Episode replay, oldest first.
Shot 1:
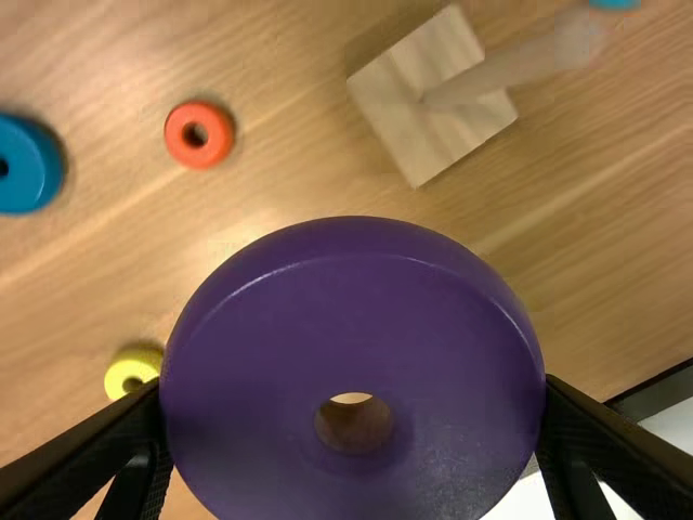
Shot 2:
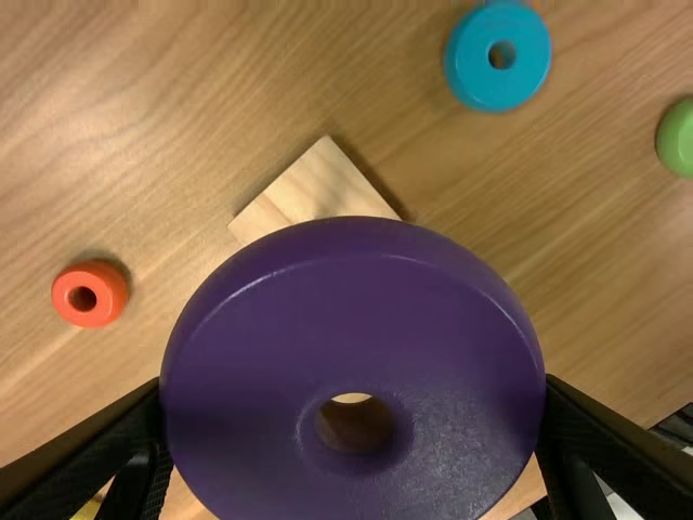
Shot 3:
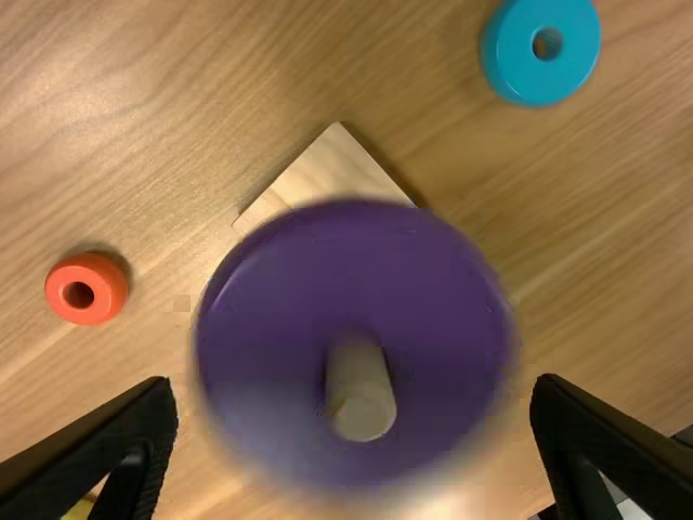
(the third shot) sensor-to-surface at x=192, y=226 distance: 25.5 cm
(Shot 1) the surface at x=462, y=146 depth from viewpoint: 28.2 cm
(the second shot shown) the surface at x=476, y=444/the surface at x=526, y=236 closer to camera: the surface at x=476, y=444
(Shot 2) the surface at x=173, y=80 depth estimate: 25.2 cm
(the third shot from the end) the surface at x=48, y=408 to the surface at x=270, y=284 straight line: 37.5 cm
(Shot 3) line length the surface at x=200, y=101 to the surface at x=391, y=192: 11.8 cm
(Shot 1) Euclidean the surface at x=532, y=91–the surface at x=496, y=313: 27.2 cm
